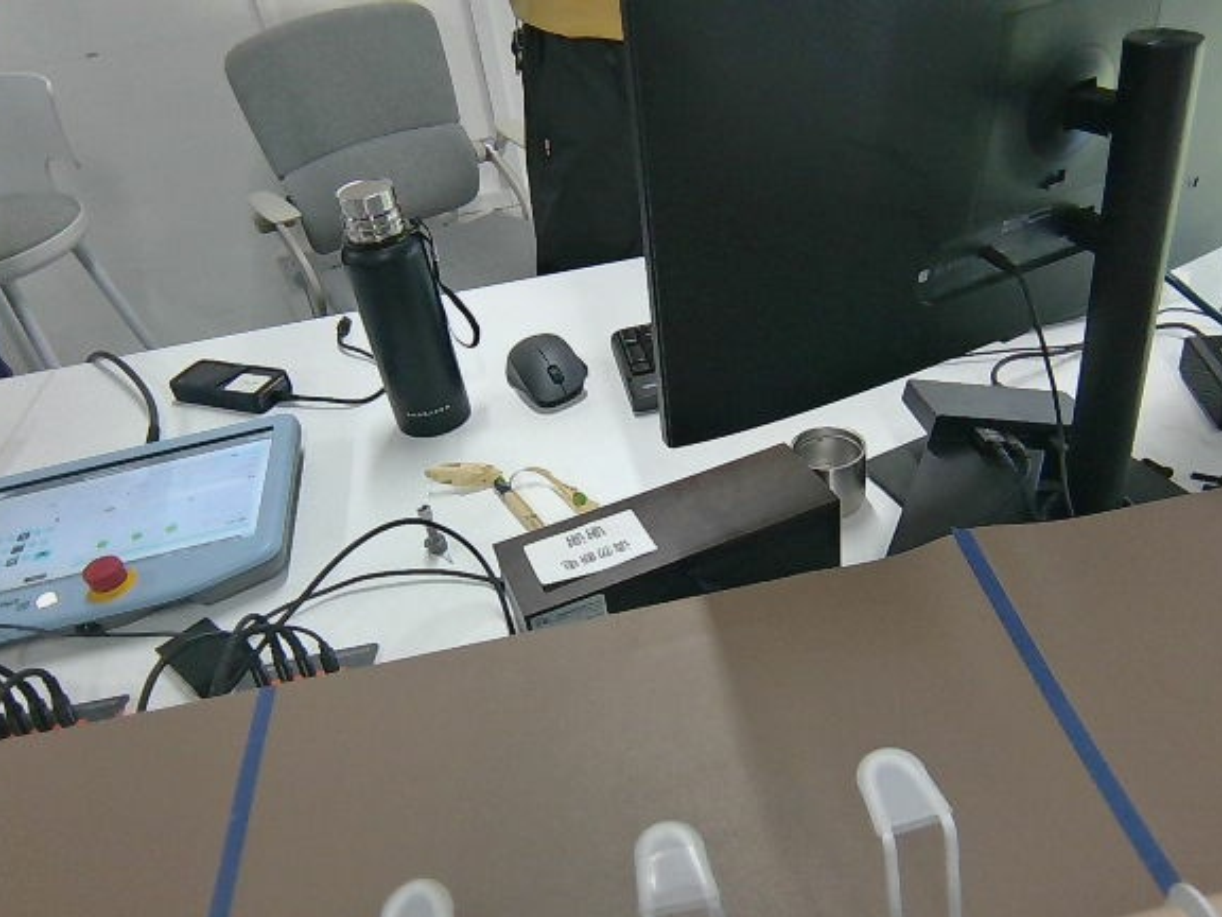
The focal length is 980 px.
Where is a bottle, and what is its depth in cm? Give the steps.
Location: (389, 255)
Edges: (363, 180), (443, 431)
Apparent size = √((443 - 363)² + (431 - 180)²) = 263 px
Actual size ≈ 22.8 cm
Distance = focal length · actual size / apparent size = 980 · 22.8 / 263 = 85.0 cm
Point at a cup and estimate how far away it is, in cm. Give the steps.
Location: (832, 451)
Edges: (815, 429), (864, 493)
Apparent size = √((864 - 815)² + (493 - 429)²) = 81 px
Actual size ≈ 6.1 cm
Distance = focal length · actual size / apparent size = 980 · 6.1 / 81 = 73.8 cm
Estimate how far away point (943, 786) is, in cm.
44.2
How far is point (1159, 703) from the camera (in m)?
0.461
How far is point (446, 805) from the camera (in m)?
0.467
